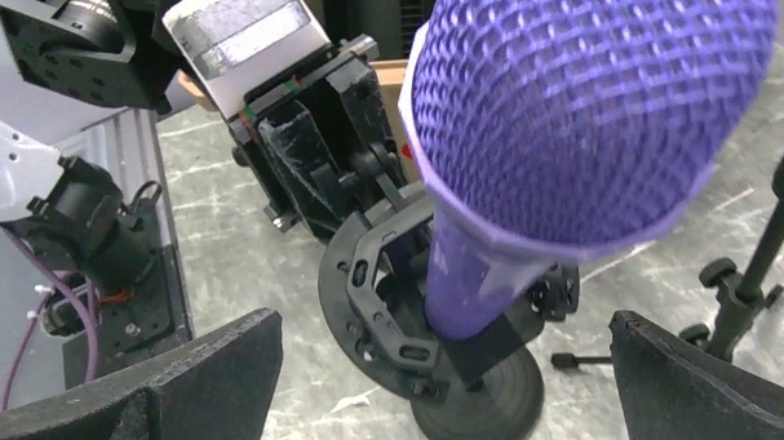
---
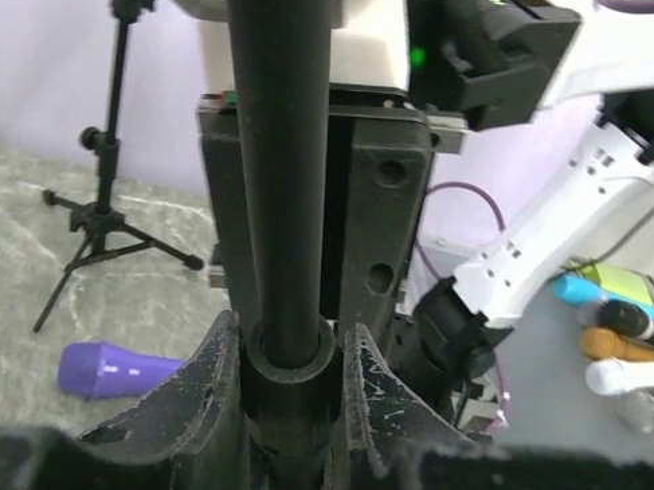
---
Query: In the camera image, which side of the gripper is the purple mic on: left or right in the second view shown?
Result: left
